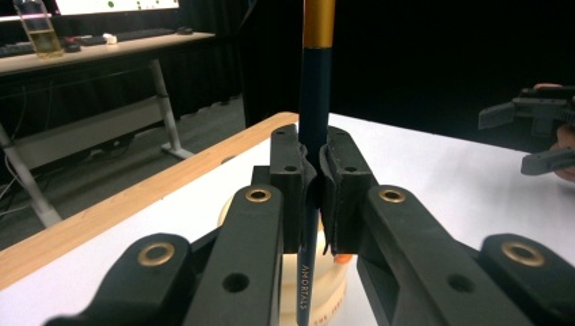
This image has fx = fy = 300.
The depth of the spot at pixel x=83, y=63 is 0.95 metres.
The spot at pixel x=83, y=63 lies at a distance from the spot at pixel x=140, y=88 of about 0.95 metres.
Along the camera's viewing axis, the spot at pixel x=79, y=124 is 1.49 metres out.
Straight-line distance, the spot at pixel x=4, y=155 to the spot at pixel x=79, y=124: 0.32 metres.
Looking through the camera, the spot at pixel x=105, y=222 is about 0.39 metres away.
The spot at pixel x=224, y=124 is at a depth of 2.34 metres.
